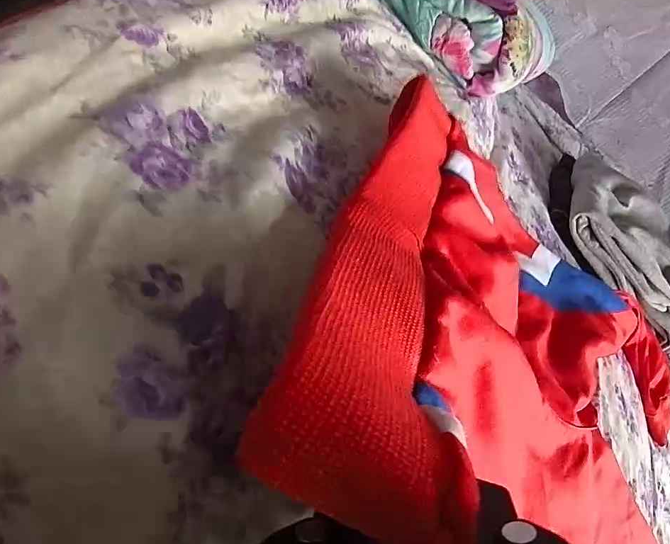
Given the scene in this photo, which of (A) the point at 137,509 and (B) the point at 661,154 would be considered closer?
(A) the point at 137,509

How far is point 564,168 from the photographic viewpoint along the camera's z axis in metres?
0.567

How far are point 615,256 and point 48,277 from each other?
528mm

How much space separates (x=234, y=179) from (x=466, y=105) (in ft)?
0.971

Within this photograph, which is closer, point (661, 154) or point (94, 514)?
point (94, 514)

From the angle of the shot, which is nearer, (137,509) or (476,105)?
(137,509)

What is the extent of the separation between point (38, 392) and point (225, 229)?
0.071m

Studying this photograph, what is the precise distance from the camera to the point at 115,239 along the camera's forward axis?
101 millimetres

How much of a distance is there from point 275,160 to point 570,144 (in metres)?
0.690

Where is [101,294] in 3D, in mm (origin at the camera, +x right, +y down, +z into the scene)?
(-55, 3, 92)

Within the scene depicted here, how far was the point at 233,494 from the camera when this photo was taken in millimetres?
87

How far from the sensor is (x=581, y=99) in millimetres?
696

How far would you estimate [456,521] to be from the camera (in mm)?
75

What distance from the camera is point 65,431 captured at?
7.1 cm

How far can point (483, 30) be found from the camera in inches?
14.61

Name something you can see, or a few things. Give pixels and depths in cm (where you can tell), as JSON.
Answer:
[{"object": "red pants", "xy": [488, 373]}, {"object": "grey garment", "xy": [629, 239], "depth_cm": 42.8}, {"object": "floral bedsheet", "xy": [62, 302], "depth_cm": 8.4}]

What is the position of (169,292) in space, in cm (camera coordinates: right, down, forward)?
(-4.2, 0.4, 10.4)

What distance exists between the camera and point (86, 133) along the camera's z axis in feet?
0.357
